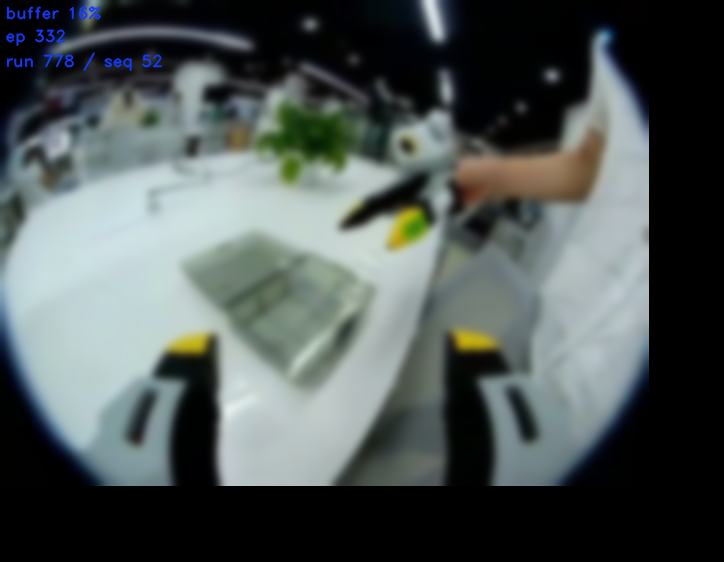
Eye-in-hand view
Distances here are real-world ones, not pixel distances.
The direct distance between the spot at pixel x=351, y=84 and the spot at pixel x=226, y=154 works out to 193.7 inches.
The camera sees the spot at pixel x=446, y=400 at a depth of 2.5 inches.
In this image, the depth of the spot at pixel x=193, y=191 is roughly 21.4 inches.
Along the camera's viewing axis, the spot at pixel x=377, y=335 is 10.6 inches out.
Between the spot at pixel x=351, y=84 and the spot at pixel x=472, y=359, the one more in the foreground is the spot at pixel x=472, y=359.
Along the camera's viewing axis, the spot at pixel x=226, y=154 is 42.6 inches out.
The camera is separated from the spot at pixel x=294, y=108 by 25.2 inches.
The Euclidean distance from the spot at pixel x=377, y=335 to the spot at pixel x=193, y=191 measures 24.5 inches.
